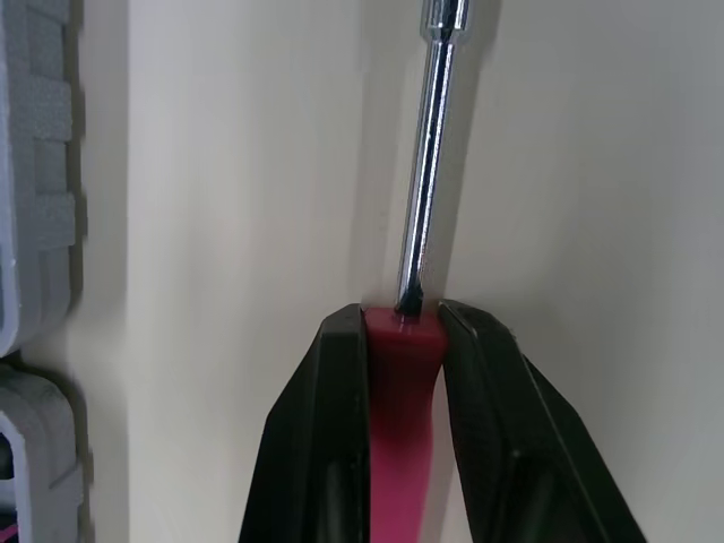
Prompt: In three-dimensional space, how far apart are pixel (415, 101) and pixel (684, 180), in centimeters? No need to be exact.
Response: 6 centimetres

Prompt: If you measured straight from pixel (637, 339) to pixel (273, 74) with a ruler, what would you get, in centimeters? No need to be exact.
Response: 10 centimetres

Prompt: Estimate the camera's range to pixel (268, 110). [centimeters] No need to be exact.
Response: 10 centimetres

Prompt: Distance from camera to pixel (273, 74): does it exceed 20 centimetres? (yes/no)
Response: no

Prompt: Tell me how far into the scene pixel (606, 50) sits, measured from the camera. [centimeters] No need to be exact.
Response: 9 centimetres

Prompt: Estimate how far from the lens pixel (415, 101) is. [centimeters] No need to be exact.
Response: 9 centimetres

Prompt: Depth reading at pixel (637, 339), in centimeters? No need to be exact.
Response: 10 centimetres

